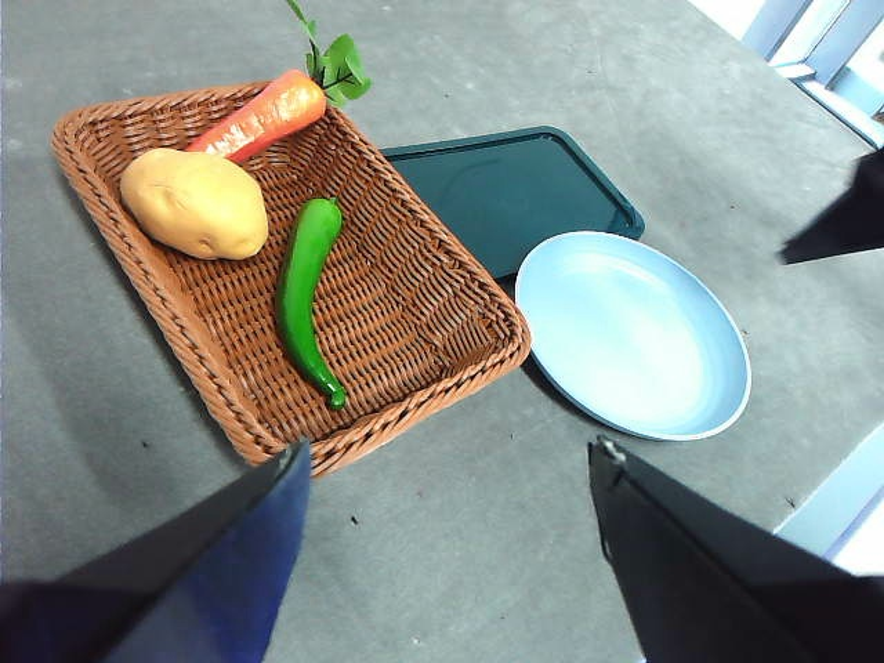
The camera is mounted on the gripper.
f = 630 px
- fingertip distance (the brown woven wicker basket at 416,325): 310 mm
- the orange-red carrot at 290,104 approach depth from the gripper tips: 358 mm
- L/R of the plate at 637,341 w.r.t. gripper: Right
